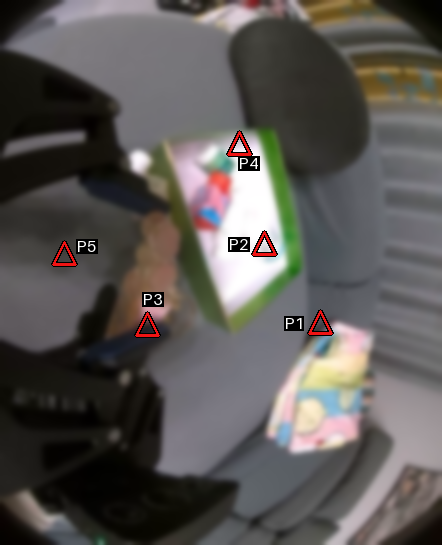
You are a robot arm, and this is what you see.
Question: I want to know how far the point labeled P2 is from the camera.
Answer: 32.8 cm.

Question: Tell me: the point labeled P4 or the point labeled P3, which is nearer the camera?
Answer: The point labeled P3.

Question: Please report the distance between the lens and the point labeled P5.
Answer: 18.6 cm.

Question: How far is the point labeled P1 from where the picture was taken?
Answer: 60.0 cm.

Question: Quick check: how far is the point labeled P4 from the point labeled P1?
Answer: 56.0 cm.

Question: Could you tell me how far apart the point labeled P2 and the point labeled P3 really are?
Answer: 26.0 cm.

